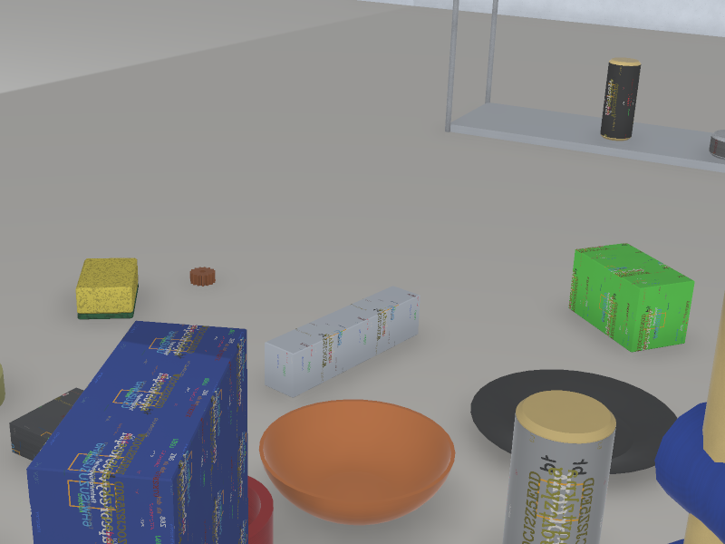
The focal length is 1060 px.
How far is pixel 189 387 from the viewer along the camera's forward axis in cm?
54.0

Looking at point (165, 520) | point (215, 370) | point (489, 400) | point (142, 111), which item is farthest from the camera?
point (142, 111)

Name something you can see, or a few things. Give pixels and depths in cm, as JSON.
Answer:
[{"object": "bowl", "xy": [356, 460], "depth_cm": 85.3}, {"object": "sponge", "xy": [107, 288], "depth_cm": 109.0}, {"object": "gear", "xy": [202, 276], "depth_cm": 118.8}, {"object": "box", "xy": [631, 296], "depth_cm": 105.9}]

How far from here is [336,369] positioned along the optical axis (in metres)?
0.998

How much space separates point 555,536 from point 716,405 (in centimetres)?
14.6

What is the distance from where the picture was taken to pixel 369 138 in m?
1.826

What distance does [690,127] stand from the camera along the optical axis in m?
1.980

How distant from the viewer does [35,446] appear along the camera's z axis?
83.8cm

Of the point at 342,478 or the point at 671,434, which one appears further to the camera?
the point at 342,478

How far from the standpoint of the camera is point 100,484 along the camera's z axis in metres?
0.466

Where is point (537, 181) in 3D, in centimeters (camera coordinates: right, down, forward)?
(26.8, -13.8, 161.8)

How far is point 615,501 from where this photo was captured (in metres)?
0.822

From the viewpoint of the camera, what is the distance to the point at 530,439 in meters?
0.687

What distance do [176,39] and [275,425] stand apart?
2012mm

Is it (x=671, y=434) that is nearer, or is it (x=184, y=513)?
(x=184, y=513)

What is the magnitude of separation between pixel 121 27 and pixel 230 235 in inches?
64.69

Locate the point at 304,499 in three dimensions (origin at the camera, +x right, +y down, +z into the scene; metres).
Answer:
(-0.040, 0.159, 0.744)

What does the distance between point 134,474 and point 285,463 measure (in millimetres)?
366
